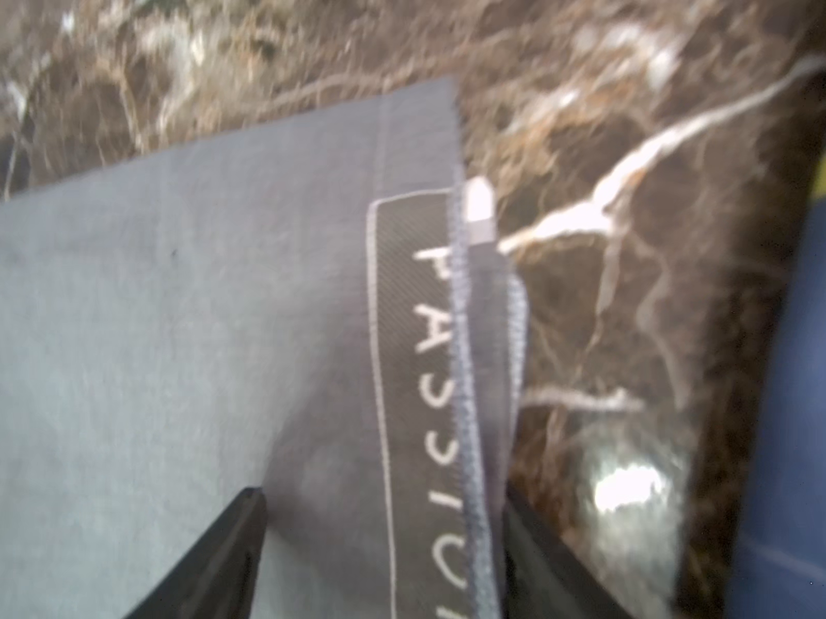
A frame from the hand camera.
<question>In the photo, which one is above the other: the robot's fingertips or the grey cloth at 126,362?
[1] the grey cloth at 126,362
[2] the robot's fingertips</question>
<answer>[1] the grey cloth at 126,362</answer>
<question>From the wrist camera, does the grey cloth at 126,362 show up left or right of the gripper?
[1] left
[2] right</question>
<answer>[1] left</answer>
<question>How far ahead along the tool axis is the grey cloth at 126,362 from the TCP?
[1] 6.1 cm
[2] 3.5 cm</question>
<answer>[2] 3.5 cm</answer>
